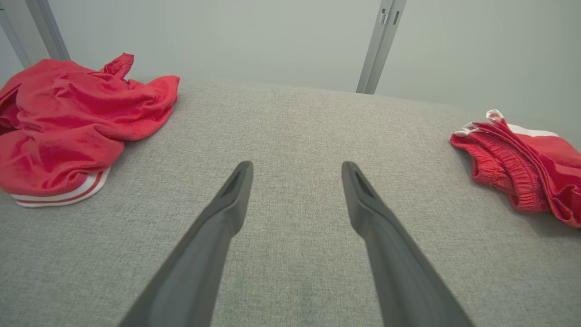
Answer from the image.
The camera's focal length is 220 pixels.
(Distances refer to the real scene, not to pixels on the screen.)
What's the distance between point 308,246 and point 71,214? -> 189 mm.
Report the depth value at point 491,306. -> 150 mm.
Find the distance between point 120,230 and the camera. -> 164 mm.
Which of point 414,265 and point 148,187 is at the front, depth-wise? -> Point 414,265.
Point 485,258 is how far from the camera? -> 176 mm.
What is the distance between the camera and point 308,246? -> 171 mm.
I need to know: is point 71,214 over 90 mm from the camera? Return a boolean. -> True
